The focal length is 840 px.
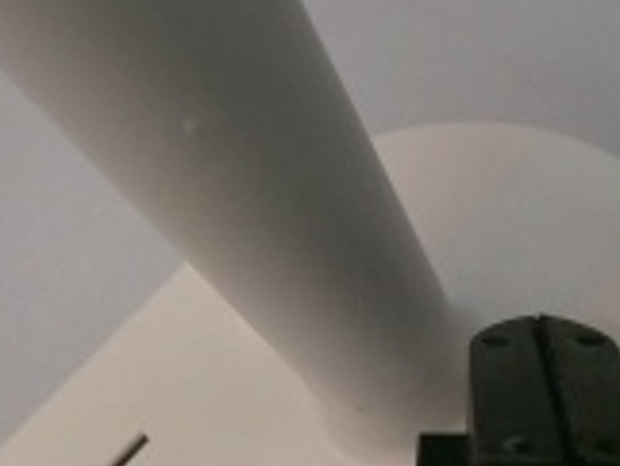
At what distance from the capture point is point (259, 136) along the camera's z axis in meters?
0.071

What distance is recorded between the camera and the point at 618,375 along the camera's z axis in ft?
0.266

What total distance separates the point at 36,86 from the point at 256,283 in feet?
0.094

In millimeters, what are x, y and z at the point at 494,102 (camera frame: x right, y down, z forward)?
(42, -29, 187)

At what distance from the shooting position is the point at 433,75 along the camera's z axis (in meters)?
0.198

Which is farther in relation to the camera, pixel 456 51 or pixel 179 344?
pixel 456 51

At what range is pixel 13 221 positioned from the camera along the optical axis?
0.734ft

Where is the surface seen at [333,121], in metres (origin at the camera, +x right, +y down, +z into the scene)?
(0.002, -0.010, 0.077)

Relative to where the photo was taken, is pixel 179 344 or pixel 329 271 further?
pixel 179 344

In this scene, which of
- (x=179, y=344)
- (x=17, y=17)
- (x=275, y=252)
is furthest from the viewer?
(x=179, y=344)

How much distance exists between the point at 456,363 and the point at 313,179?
3.1 cm

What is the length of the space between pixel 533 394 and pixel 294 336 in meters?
0.029

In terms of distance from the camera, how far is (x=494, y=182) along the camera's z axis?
13.8 cm

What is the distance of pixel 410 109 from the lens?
19.5 cm

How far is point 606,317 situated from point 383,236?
0.152 feet

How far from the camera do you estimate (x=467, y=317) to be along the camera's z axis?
12.5 cm

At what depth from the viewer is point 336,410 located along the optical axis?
95mm

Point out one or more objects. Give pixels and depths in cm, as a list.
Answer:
- tube (155, 75): 6.4 cm
